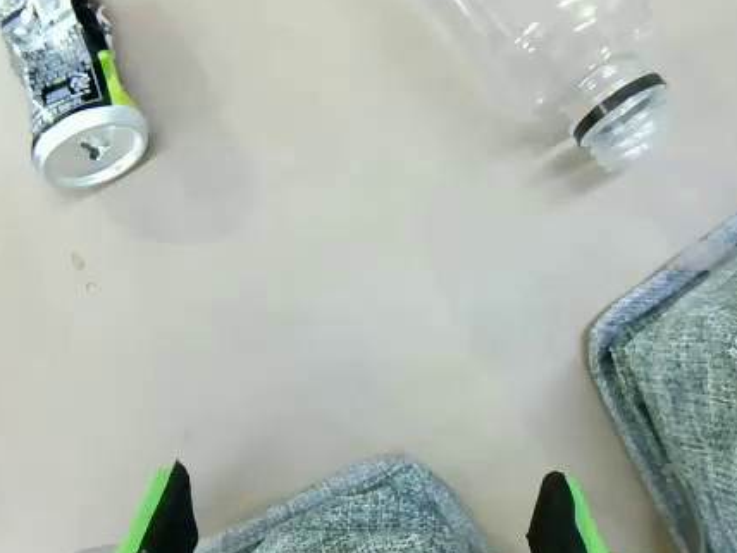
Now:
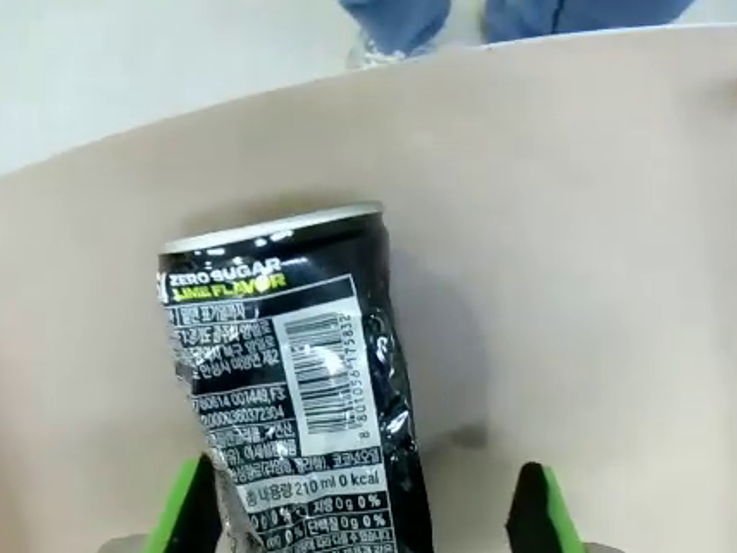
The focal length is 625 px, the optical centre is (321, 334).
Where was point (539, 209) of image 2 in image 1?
out of view
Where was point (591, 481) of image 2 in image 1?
[246, 47]
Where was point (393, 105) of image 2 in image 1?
out of view
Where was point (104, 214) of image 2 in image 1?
out of view
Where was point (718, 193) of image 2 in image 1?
out of view
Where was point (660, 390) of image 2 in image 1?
out of view
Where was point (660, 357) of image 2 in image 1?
out of view
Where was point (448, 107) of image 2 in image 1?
out of view
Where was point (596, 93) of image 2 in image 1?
out of view
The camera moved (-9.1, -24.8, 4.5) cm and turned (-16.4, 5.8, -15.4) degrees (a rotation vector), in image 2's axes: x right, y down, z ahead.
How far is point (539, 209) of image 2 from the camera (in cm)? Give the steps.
Match in image 1: out of view, so can't triangulate
Depth ≈ 15.5 cm
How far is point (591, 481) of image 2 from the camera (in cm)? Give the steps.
Match in image 1: (246, 47)
Lens distortion: too large to triangulate
Depth ≈ 16.7 cm
